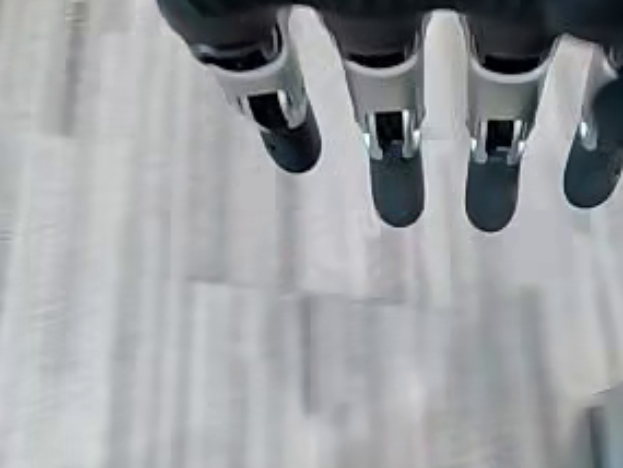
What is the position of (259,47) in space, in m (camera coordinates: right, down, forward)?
(-0.008, -0.031, 0.128)

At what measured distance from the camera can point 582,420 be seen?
0.702 meters

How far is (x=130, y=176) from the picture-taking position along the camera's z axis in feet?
2.314

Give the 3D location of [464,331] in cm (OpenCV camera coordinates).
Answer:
(16.1, 10.3, 71.6)

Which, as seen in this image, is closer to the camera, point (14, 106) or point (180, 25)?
point (180, 25)

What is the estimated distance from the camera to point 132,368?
2.032 ft

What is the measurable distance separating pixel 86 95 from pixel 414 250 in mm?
341

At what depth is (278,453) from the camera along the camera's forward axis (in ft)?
1.997

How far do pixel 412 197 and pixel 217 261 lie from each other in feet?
1.686

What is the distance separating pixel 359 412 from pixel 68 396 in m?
0.243

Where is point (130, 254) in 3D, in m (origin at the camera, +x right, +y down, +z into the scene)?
(-0.157, 0.023, 0.669)

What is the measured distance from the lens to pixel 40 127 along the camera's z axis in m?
0.709

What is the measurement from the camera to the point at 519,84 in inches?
5.64

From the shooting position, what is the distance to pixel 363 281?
712 mm

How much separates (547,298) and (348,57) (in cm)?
68.6

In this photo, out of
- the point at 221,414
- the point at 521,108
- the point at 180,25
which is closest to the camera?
the point at 180,25

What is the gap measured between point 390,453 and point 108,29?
49.9 cm

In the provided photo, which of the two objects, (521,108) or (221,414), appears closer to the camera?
(521,108)

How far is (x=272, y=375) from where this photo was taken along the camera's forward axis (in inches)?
25.28

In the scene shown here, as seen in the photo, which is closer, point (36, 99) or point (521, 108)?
point (521, 108)

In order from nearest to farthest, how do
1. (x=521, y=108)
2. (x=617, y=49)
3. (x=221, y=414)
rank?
(x=617, y=49), (x=521, y=108), (x=221, y=414)

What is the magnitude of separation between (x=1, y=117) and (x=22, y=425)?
0.916ft

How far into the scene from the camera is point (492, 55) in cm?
13.4
